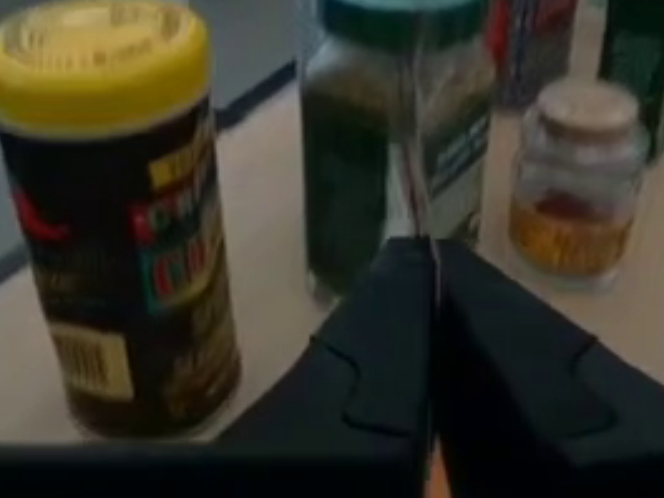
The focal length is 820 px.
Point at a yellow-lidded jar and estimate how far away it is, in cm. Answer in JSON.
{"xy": [104, 220], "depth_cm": 17.5}
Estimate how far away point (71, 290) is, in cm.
18.7
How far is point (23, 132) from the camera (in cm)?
16.6
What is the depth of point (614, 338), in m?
0.247
